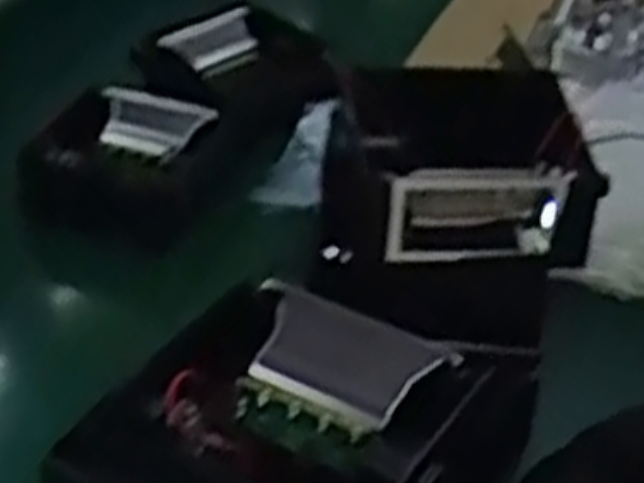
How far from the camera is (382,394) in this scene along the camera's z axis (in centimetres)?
37.3

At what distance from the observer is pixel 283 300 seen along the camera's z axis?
39.1 cm

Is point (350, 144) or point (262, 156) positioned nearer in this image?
point (350, 144)

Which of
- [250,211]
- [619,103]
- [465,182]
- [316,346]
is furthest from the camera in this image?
[250,211]

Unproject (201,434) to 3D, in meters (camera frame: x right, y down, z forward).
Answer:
(-0.034, 0.055, 0.390)

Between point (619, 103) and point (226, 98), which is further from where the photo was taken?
point (226, 98)

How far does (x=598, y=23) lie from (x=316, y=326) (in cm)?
47.1

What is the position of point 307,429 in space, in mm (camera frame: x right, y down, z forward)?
(-4, 53, 376)

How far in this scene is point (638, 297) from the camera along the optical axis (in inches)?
24.88

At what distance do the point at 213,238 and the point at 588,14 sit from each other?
28.4cm

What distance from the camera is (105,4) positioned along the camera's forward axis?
0.916 metres

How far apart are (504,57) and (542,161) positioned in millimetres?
269

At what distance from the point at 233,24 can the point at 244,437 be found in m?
0.408

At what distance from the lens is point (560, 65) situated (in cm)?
75.7

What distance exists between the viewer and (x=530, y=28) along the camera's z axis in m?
0.835

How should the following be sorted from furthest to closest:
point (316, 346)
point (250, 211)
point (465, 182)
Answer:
point (250, 211), point (465, 182), point (316, 346)

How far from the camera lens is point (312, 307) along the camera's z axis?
382 mm

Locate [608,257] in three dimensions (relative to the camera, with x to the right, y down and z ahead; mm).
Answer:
(137, 8, 624)

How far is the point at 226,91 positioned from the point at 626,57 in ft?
0.758

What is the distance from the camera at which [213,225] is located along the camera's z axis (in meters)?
0.680

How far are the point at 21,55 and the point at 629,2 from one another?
0.377 metres

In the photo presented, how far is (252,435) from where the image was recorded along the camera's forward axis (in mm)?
386

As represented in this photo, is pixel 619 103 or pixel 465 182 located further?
pixel 619 103
